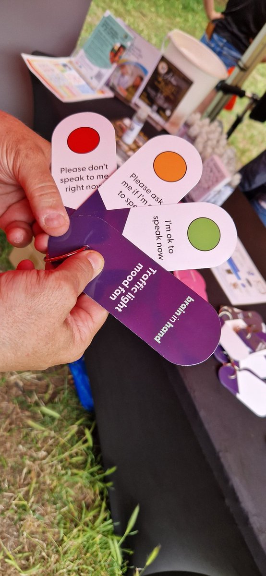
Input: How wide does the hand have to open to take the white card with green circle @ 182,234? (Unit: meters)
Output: Around 0.045 meters, I'd say.
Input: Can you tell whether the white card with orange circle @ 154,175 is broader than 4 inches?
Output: nope
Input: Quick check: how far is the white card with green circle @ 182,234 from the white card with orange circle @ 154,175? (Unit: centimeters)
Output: Just about 4.8 centimeters.
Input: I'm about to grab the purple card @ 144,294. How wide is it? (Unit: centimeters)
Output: Best guess: 4.5 centimeters.
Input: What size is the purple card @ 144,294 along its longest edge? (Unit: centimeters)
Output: Estimated 12.5 centimeters.
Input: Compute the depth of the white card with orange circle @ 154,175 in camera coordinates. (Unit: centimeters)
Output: About 27.7 centimeters.
